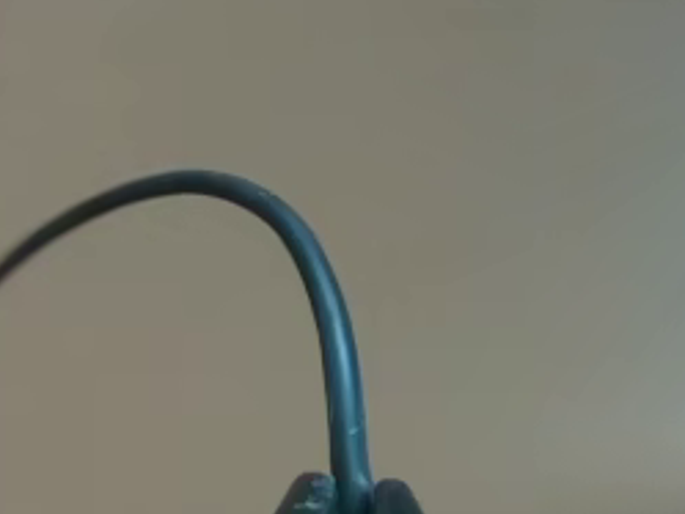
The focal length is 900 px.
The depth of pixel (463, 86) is 57 centimeters.
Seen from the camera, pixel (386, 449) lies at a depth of 73 centimeters.
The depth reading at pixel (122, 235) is 59 centimeters.
